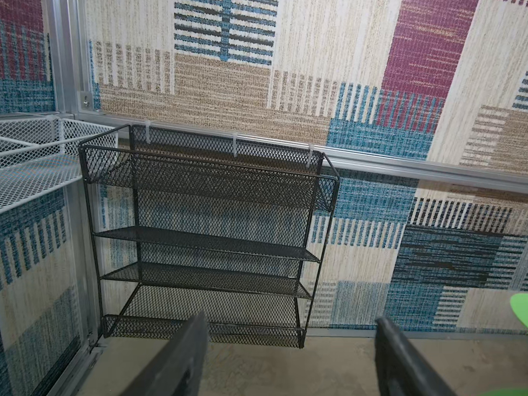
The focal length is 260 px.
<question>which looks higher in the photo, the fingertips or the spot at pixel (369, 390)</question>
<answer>the fingertips</answer>
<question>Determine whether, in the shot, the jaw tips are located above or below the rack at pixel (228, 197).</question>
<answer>below</answer>
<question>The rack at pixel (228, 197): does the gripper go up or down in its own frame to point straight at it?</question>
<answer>down</answer>
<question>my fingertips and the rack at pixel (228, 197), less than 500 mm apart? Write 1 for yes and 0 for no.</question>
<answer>1</answer>
